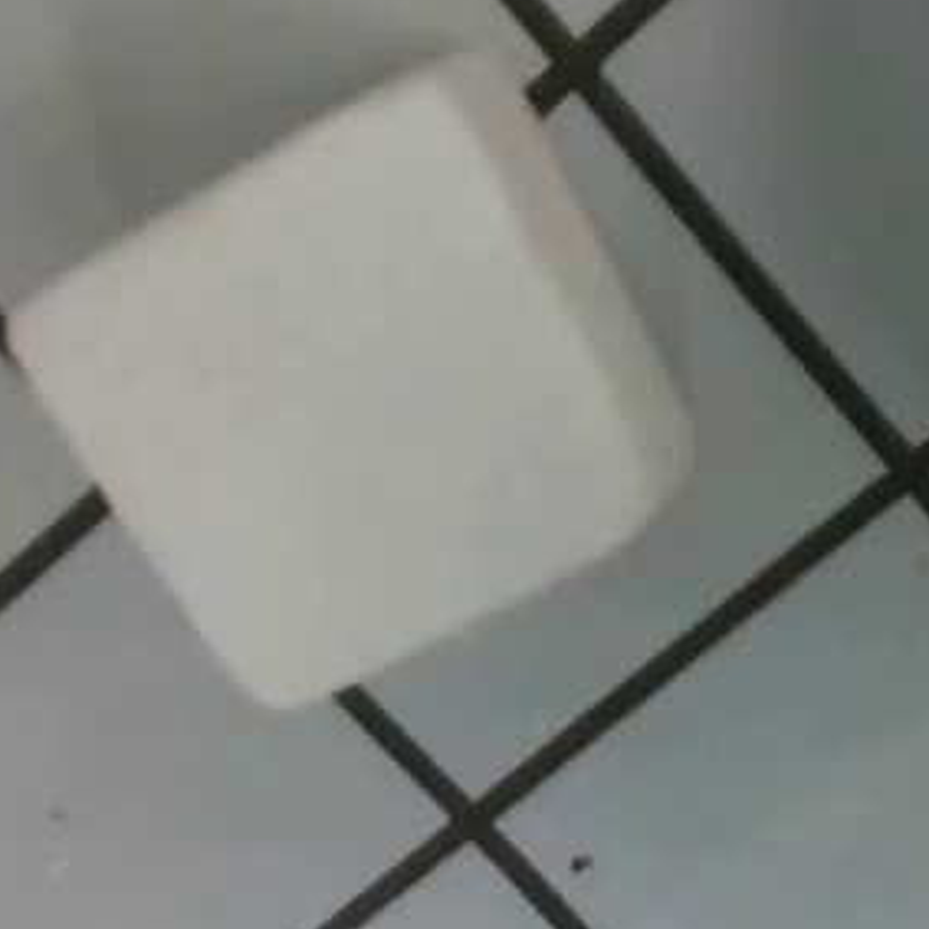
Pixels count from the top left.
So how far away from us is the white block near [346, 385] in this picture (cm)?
13.2 centimeters.
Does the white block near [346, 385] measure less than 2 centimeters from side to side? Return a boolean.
False
